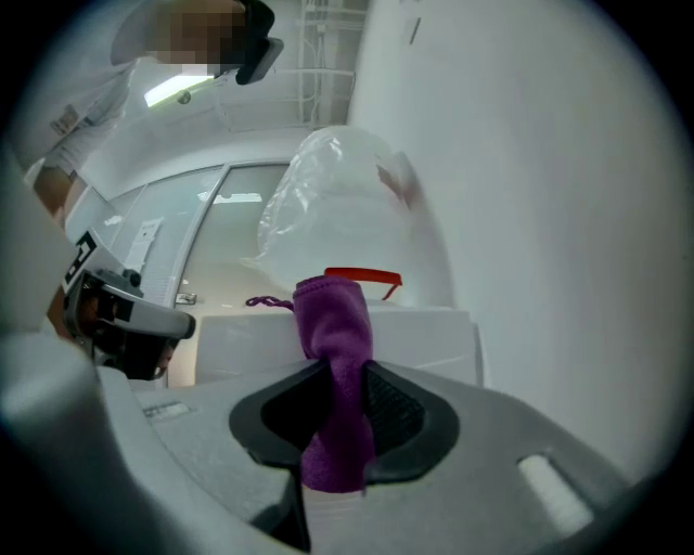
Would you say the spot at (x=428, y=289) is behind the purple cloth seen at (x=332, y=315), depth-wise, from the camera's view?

yes

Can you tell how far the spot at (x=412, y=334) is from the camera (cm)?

roughly 13.2 centimeters

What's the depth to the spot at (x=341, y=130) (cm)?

roughly 28.6 centimeters

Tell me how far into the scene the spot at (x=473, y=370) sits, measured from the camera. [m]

roughly 0.125 meters

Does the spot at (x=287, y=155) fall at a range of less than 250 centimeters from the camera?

yes

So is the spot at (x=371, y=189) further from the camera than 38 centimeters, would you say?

no

